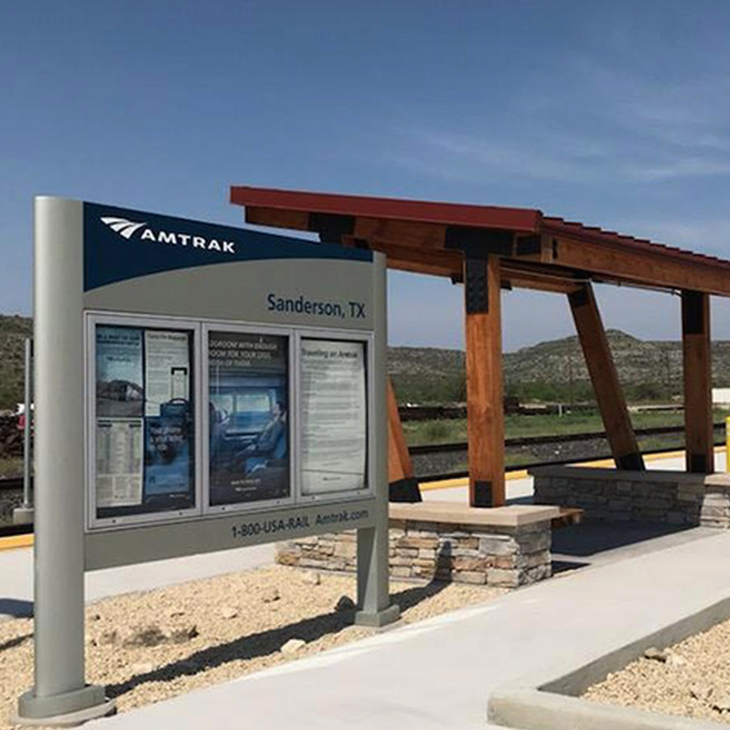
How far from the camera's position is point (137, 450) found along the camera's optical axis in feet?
21.0

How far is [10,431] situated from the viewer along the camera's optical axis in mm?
29561

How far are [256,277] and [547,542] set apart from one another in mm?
4002

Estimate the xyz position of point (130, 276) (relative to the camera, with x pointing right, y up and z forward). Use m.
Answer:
(-1.35, 0.51, 6.32)

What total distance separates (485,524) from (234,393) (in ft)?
10.2

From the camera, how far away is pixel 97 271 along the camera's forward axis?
20.1 feet

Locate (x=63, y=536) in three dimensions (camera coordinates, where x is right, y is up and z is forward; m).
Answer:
(-1.62, -0.93, 5.90)

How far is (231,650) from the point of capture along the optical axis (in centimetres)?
748

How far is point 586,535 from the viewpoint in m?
12.7

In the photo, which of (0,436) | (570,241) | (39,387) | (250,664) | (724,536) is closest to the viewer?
(39,387)

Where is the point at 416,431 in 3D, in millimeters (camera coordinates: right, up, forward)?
(1766, -2298, 37914)

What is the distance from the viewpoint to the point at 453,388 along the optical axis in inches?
2959

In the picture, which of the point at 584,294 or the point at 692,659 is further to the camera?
the point at 584,294

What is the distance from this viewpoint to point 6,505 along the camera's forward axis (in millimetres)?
16810

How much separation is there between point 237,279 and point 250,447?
111 centimetres

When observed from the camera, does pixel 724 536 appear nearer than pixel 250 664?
No

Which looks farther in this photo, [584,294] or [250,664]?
[584,294]

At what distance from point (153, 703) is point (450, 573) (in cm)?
396

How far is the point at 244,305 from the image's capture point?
7.21m

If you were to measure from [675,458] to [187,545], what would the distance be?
19.9 m

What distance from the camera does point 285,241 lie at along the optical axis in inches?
301

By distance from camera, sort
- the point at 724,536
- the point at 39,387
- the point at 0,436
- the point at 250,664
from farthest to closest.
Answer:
the point at 0,436 > the point at 724,536 > the point at 250,664 > the point at 39,387

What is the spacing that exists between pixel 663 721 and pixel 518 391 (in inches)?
2878
